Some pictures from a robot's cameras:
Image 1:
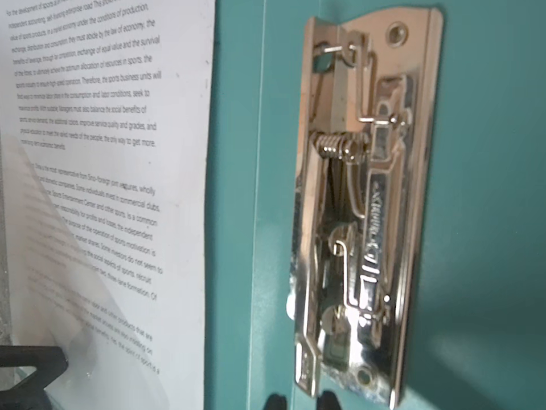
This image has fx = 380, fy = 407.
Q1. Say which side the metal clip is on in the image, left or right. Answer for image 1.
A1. right

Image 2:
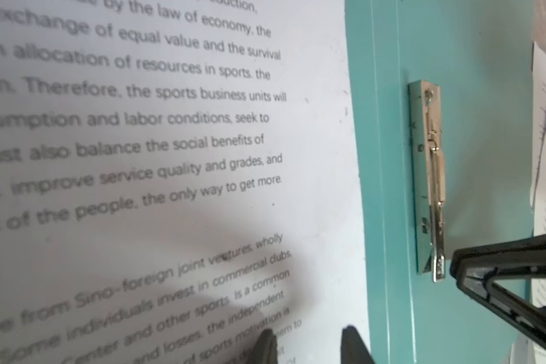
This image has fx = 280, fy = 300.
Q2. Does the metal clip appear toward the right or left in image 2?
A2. right

